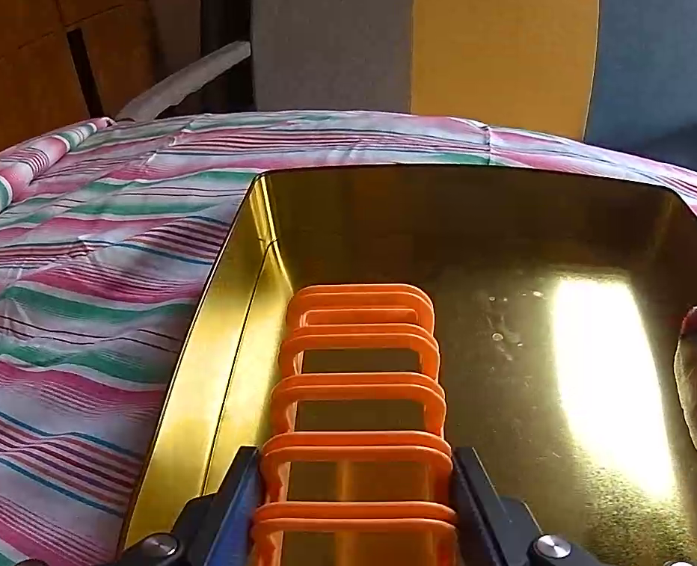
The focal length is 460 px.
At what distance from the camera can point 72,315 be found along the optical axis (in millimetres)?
270

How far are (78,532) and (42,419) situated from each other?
3.10 inches

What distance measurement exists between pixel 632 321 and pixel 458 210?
125 millimetres

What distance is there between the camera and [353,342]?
0.137 meters

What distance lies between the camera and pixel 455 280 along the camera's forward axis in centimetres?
26.1

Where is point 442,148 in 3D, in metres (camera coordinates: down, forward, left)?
(-0.120, 0.389, -0.082)

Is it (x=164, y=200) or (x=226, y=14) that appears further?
(x=226, y=14)

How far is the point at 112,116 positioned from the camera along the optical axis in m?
1.153

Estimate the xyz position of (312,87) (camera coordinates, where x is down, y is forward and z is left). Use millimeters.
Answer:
(-443, 974, 80)

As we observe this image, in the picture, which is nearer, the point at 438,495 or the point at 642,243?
the point at 438,495

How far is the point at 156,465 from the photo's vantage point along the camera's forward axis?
5.28 inches

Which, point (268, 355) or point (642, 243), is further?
point (642, 243)

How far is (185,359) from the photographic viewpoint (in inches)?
6.49

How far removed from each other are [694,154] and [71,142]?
1129 millimetres

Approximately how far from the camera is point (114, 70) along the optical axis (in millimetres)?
1121

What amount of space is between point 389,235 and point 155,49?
1.393 m

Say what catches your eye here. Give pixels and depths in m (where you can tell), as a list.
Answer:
- shiny gold tray [514,232]: 0.277 m
- orange plastic rack [357,487]

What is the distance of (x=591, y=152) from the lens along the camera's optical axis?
0.385 m
